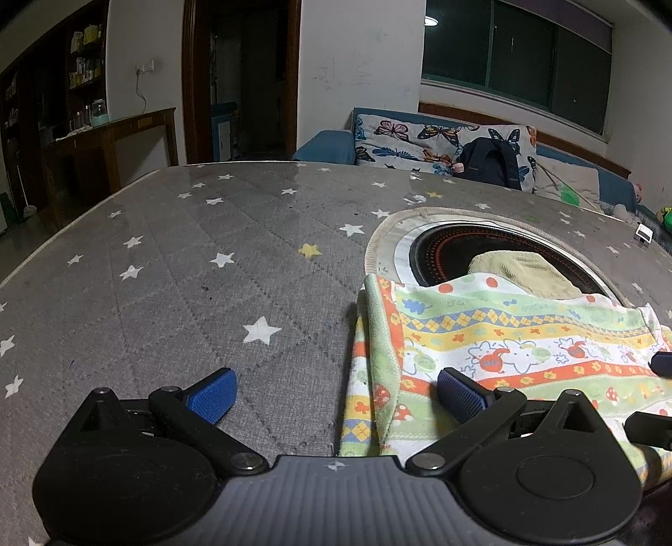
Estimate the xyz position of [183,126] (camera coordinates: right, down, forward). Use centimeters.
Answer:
(-114.8, -125.1, 186.4)

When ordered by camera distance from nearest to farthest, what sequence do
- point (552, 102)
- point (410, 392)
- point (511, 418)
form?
point (511, 418)
point (410, 392)
point (552, 102)

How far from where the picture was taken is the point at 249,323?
19.6 centimetres

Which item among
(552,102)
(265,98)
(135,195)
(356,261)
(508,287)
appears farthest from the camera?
(265,98)

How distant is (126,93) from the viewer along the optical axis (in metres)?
1.656

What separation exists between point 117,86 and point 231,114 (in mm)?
1387

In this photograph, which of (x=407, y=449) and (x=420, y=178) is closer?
(x=407, y=449)

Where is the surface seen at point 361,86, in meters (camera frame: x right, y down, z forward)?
(0.142, -1.317, 1.654)

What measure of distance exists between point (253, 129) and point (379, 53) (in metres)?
2.341

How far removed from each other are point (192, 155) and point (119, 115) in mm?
839

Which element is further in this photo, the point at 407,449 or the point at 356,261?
the point at 356,261

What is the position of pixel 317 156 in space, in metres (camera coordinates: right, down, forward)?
(-0.090, -0.578, 1.206)

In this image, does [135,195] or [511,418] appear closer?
[511,418]

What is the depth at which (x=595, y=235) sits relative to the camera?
397 mm

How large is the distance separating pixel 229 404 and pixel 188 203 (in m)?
0.331

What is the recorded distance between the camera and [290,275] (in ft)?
0.798

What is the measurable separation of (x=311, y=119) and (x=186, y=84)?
1000 millimetres

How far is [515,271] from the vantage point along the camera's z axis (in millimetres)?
233

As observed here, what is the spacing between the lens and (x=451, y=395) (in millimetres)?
123

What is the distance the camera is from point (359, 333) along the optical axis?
0.177 meters

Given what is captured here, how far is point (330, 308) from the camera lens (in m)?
0.214

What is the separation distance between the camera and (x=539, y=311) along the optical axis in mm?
187

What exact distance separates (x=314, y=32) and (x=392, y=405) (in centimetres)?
216.2
